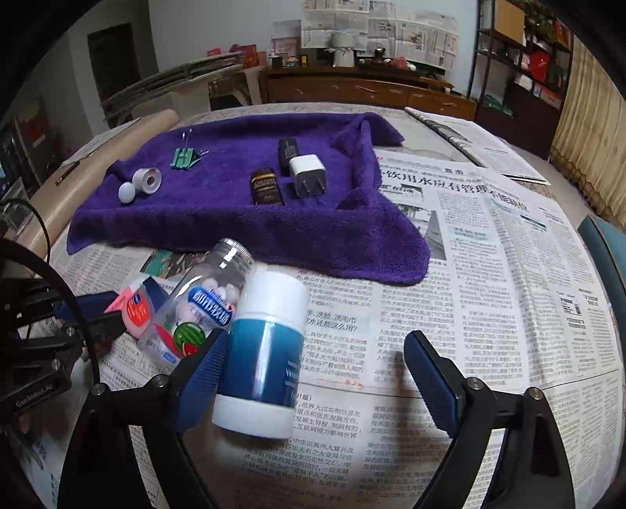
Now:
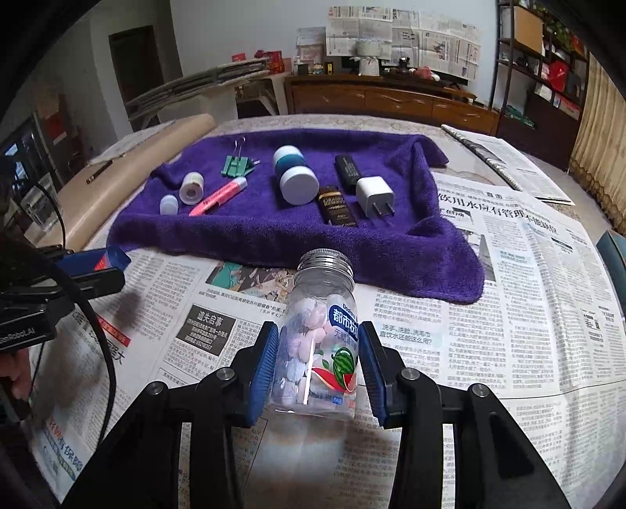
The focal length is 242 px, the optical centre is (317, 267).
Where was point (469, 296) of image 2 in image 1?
[409, 277]
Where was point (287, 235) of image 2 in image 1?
[203, 218]
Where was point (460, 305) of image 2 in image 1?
[397, 287]
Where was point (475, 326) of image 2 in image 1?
[416, 311]
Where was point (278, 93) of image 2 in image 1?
[252, 87]
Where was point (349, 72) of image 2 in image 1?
[324, 64]
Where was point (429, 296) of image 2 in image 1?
[358, 277]
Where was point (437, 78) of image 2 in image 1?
[413, 68]
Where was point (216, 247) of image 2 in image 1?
[149, 236]
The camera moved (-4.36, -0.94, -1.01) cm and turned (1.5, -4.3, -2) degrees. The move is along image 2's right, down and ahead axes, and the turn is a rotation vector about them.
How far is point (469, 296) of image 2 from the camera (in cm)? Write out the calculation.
Match in image 1: (409, 277)
Lens distortion: too large to triangulate
Depth: about 15.6 cm
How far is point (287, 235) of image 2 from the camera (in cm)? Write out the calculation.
Match in image 1: (203, 218)
Lens distortion: too large to triangulate
Depth: about 16.4 cm
